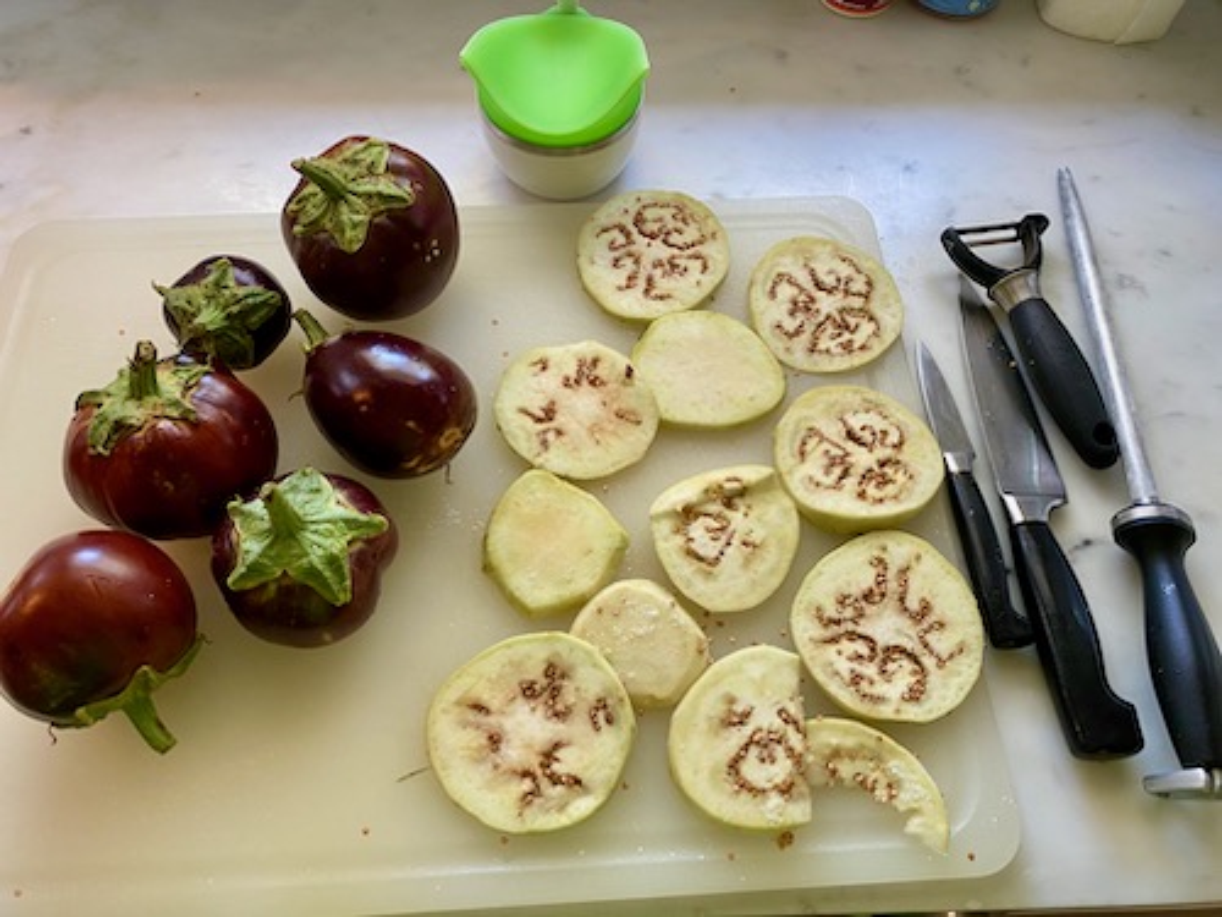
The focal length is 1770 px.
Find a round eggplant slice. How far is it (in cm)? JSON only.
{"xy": [531, 732], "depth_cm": 89.4}
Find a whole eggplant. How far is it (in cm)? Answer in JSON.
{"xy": [304, 558], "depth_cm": 86.1}
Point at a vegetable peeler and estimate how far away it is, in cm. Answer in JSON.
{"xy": [1039, 333], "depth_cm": 102.5}
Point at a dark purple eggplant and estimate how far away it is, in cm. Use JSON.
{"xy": [167, 446], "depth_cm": 88.4}
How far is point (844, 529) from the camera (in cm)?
96.5
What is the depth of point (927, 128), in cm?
116.8
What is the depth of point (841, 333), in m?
1.033
